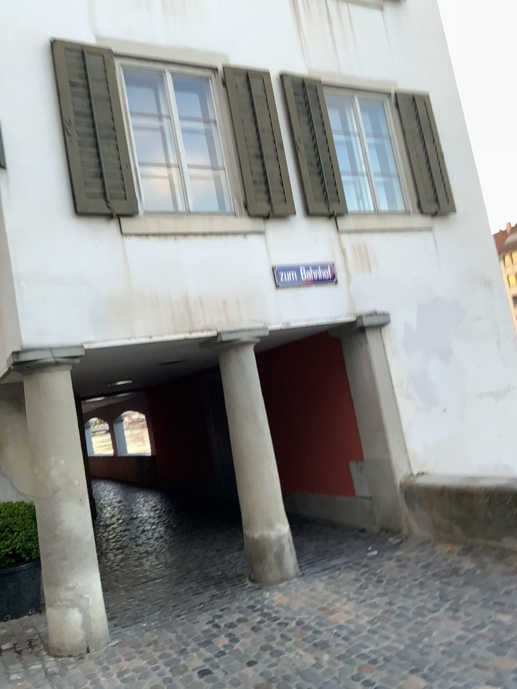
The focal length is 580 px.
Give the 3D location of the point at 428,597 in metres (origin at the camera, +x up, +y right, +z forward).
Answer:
(-1.81, 1.19, 4.00)

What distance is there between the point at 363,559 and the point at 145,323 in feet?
9.02

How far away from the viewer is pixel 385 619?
3773mm

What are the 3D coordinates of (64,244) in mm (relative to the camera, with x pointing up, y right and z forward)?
(736, -1539, 4598)

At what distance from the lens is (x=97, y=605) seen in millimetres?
4199

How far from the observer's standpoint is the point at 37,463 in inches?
168

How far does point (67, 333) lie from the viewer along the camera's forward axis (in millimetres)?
4465

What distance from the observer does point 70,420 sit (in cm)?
436

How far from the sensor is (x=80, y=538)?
14.0 ft

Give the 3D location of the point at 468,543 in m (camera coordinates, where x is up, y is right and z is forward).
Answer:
(-1.78, 1.82, 4.97)

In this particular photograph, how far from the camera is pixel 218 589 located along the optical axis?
480 cm

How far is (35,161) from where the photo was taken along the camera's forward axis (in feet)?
14.9

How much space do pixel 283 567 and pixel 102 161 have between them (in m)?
3.68

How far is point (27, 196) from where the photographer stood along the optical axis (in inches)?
177

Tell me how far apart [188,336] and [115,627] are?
7.61ft
